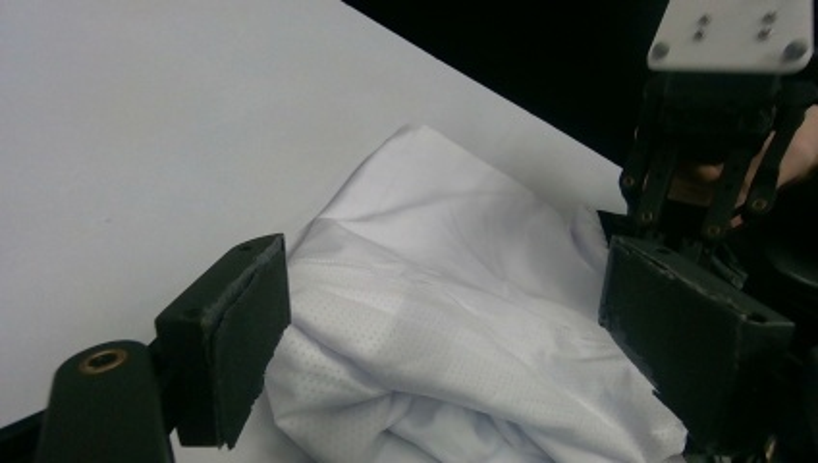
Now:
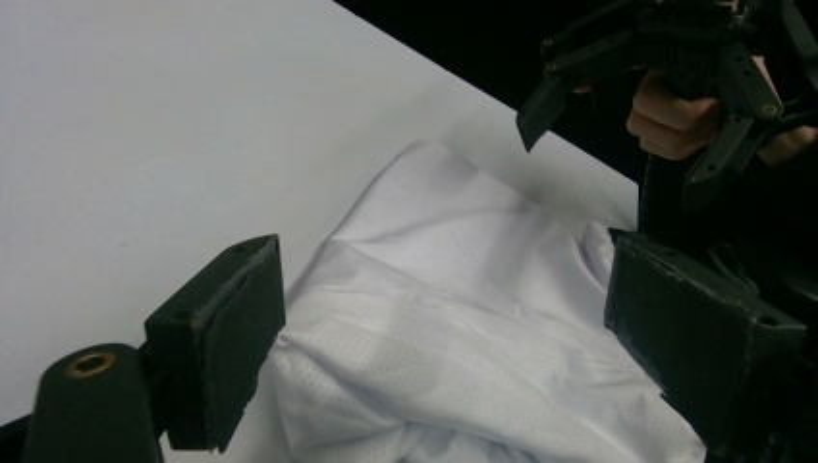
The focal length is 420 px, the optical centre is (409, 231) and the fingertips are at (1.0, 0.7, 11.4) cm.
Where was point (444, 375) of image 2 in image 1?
[430, 346]
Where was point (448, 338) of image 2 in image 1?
[435, 312]
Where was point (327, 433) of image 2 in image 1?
[310, 401]
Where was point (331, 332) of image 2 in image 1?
[315, 302]
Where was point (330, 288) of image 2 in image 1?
[315, 261]
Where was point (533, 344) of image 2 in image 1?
[520, 321]
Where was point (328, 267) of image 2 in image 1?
[315, 242]
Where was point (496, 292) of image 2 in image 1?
[485, 271]
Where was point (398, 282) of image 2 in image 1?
[385, 258]
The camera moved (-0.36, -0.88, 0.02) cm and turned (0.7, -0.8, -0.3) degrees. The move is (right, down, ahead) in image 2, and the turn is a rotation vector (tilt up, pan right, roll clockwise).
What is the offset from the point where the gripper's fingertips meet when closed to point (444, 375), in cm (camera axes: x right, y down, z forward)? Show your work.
Same point in image 1: (430, 346)
Lens distortion: small
With the camera's turn undone = (430, 346) rotated by (-0.7, 0.8, 0.3) degrees = (435, 352)
Shift in y = 352 - 375 = -23 px
Pixels from centre = 352 - 231 = 121 px
Depth = (focal length · move down - pixels from centre · move ahead) / shift = (420 · (-0.88) - 121 · 0.02) / (-23) = (-369.6 - 2.42) / (-23) = -372.02 / (-23) = 16.2 cm
Right of the camera = (x - centre x) · depth / focal length = (444 - 409) · 16.2 / 420 = 1.4 cm
Down from the camera = (y - centre y) · depth / focal length = (375 - 231) · 16.2 / 420 = 5.6 cm
From the fingertips = (right, down, depth) - fingertips = (1.4, 5.6, 16.2) - (1.0, 0.7, 11.4) = (0.4, 4.9, 4.8) cm
Would closing now pinch that exact spot? no
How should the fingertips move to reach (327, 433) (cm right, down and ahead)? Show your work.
Same point in image 1: (310, 401)
Lens distortion: small
With the camera's turn undone = (310, 401) rotated by (-0.7, 0.8, 0.3) degrees = (315, 406)
Shift in y = 406 - 433 = -27 px
Pixels from centre = 406 - 231 = 175 px
Depth = (focal length · move down - pixels from centre · move ahead) / shift = (420 · (-0.88) - 175 · 0.02) / (-27) = (-369.6 - 3.5) / (-27) = -373.1 / (-27) = 13.8 cm
Right of the camera = (x - centre x) · depth / focal length = (327 - 409) · 13.8 / 420 = -2.7 cm
Down from the camera = (y - centre y) · depth / focal length = (433 - 231) · 13.8 / 420 = 6.6 cm
From the fingertips = (right, down, depth) - fingertips = (-2.7, 6.6, 13.8) - (1.0, 0.7, 11.4) = (-3.7, 5.9, 2.4) cm
Would closing now pinch that exact spot? no
